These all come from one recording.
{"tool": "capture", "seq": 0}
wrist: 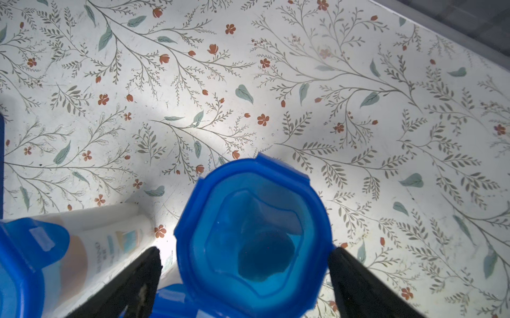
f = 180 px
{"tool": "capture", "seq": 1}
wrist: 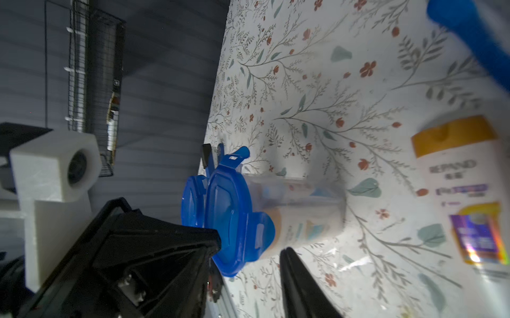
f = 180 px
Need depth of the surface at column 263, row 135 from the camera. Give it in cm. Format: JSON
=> {"value_cm": 36.6}
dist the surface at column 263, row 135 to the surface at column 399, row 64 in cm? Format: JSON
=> {"value_cm": 22.7}
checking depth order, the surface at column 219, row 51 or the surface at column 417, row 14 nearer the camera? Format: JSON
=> {"value": "surface at column 417, row 14"}
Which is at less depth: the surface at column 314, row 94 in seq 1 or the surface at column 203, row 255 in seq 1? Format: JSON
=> {"value": "surface at column 203, row 255 in seq 1"}
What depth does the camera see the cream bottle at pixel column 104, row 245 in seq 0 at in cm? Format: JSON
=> {"value_cm": 15.8}
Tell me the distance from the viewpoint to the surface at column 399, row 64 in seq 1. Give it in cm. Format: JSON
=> {"value_cm": 18.0}
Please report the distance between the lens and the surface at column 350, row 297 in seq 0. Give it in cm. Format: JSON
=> {"value_cm": 7.3}
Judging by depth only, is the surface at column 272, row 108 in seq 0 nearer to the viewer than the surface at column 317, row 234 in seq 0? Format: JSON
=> {"value": false}
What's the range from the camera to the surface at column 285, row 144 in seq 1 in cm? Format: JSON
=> {"value_cm": 31.0}
